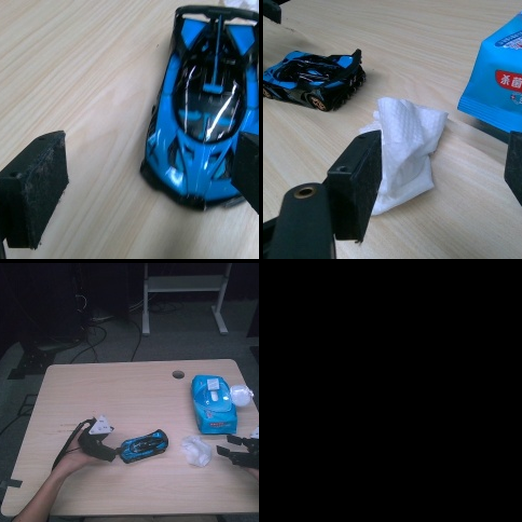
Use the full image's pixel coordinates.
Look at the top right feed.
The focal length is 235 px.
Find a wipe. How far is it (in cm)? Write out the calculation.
Pixel: (407, 146)
Endpoints: (386, 211), (407, 101)
Size in the image = sqrt((407 - 386)^2 + (211 - 101)^2) = 112 px
Actual size: about 7.9 cm
Depth = focal length * actual size / size in the image = 235 * 7.9 / 112 = 16.6 cm
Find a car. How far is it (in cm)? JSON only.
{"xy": [312, 79], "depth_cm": 23.7}
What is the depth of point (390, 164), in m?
0.15
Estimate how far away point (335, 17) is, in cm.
42.1
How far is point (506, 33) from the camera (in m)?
0.17
